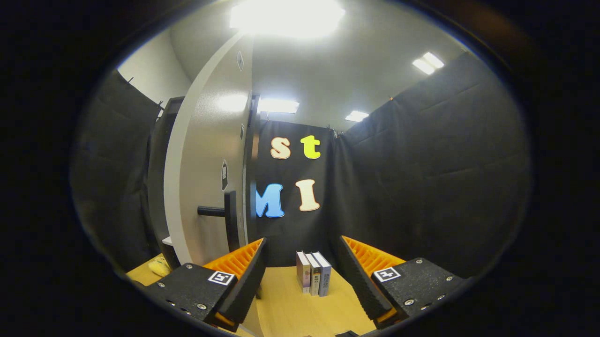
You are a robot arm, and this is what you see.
Between pixel (422, 223) and pixel (381, 239), the object deeper in the scene is pixel (381, 239).
Between pixel (212, 163) and pixel (332, 283), the object deeper in the scene is pixel (332, 283).
Between pixel (281, 132) and pixel (398, 139), the object deeper in the scene is pixel (281, 132).
